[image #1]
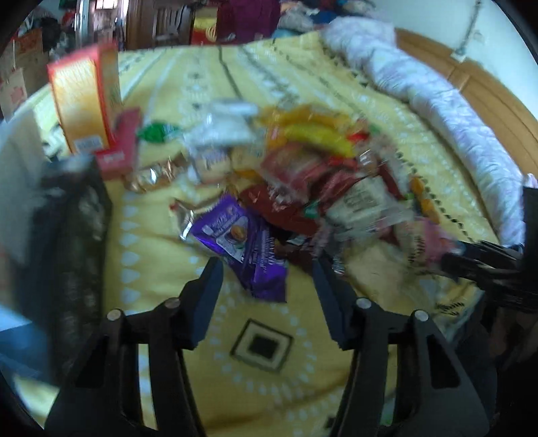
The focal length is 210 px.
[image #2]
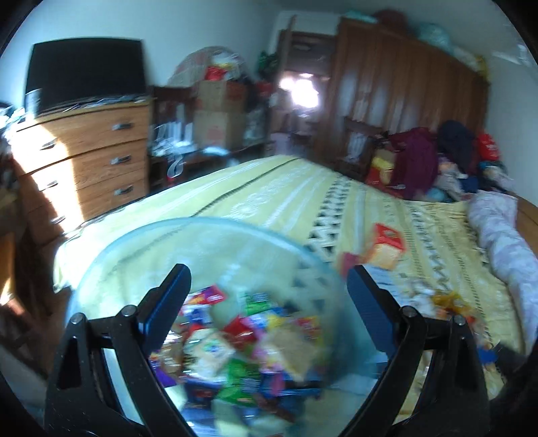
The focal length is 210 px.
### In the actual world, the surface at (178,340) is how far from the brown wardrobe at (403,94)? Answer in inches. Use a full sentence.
The segment joining the surface at (178,340) and the brown wardrobe at (403,94) has a length of 94.9 in.

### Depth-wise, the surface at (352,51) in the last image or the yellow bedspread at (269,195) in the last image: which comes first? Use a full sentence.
Between the surface at (352,51) in the last image and the yellow bedspread at (269,195) in the last image, the one closer to the camera is the yellow bedspread at (269,195) in the last image.

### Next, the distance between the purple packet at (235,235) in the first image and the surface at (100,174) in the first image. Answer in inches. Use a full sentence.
The purple packet at (235,235) in the first image and the surface at (100,174) in the first image sit about 5.7 in from each other.

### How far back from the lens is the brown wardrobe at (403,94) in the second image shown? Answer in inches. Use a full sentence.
The brown wardrobe at (403,94) in the second image shown is at a depth of 58.2 in.

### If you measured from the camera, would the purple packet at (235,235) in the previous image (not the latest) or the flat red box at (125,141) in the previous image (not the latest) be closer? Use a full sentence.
Measured from the camera, the closer of the purple packet at (235,235) in the previous image (not the latest) and the flat red box at (125,141) in the previous image (not the latest) is the purple packet.

